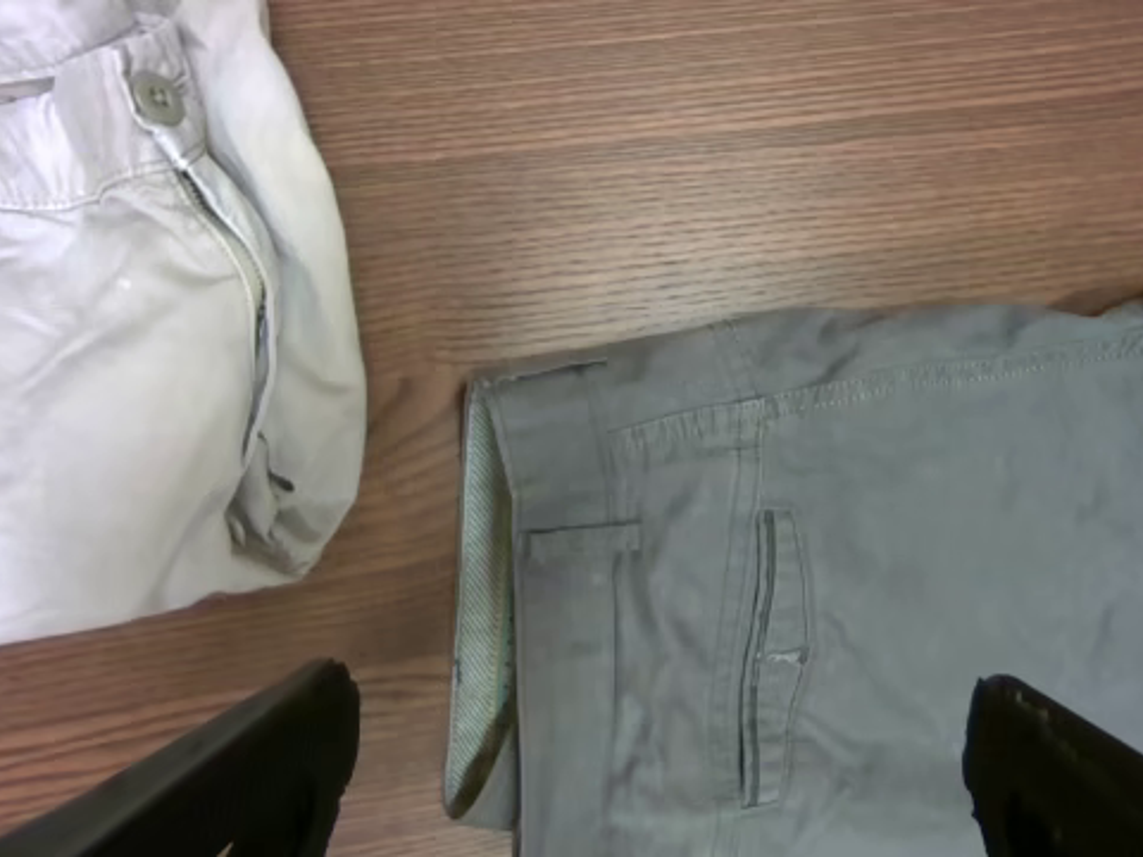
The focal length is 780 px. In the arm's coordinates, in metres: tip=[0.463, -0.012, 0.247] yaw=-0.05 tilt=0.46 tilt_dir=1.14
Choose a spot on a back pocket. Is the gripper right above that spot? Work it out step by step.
Back pocket: pixel (777, 620)
Spot straight below the gripper: (562, 490)
Error right in the picture ≈ 0.098 m
Error up in the picture ≈ -0.060 m
Picture right, in the arm's axes = (cos(yaw), sin(yaw)) = (cos(-0.05), sin(-0.05)) = (0.999, -0.050)
Picture up, in the arm's axes = (-sin(yaw), cos(yaw)) = (0.050, 0.999)
Move = error right × picture right + error up × picture up = 0.098 × (0.999, -0.050) + (-0.060) × (0.050, 0.999) = (0.095, -0.065) m
Goal = tip + move = (0.463, -0.012) + (0.095, -0.065) = (0.558, -0.077) m
Length of the move = √(0.095² + (-0.065)²) = 0.115 m
Lined up (within 0.02 m)? 0.115 ≥ 0.02, so no
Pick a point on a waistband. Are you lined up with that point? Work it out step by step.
Waistband: pixel (70, 139)
Spot straight below the gripper: (562, 490)
Error right in the picture ≈ -0.175 m
Error up in the picture ≈ 0.127 m
Picture right, in the arm's axes = (cos(yaw), sin(yaw)) = (cos(-0.05), sin(-0.05)) = (0.999, -0.050)
Picture up, in the arm's axes = (-sin(yaw), cos(yaw)) = (0.050, 0.999)
Move = error right × picture right + error up × picture up = -0.175 × (0.999, -0.050) + 0.127 × (0.050, 0.999) = (-0.168, 0.136) m
Goal = tip + move = (0.463, -0.012) + (-0.168, 0.136) = (0.295, 0.124) m
Length of the move = √((-0.168)² + 0.136²) = 0.216 m
Lined up (within 0.02 m)? 0.216 ≥ 0.02, so no
